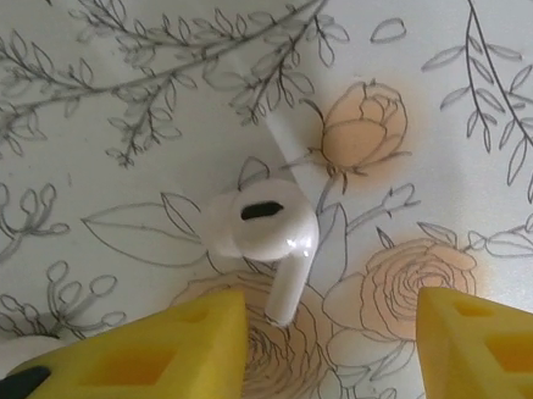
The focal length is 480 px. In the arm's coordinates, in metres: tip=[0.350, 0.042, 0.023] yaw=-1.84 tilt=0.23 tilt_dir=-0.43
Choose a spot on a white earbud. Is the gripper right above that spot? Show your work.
White earbud: at (260, 223)
Spot straight below the gripper: (329, 283)
Offset right in the picture: about -0.015 m
Offset up in the picture: about 0.016 m
Picture right, in the arm's axes = (cos(yaw), sin(yaw)) = (cos(-1.84), sin(-1.84)) = (-0.266, -0.964)
Picture up, in the arm's axes = (-sin(yaw), cos(yaw)) = (0.964, -0.266)
Move = offset right * picture right + offset up * picture up = -0.015 * (-0.266, -0.964) + 0.016 * (0.964, -0.266) = (0.019, 0.010) m
Target = tip + move = (0.350, 0.042) + (0.019, 0.010) = (0.369, 0.052) m
Distance to move = sqrt(0.019^2 + 0.010^2) = 0.021 m
Lined up (within 0.02 m)? 0.021 >= 0.02, so no
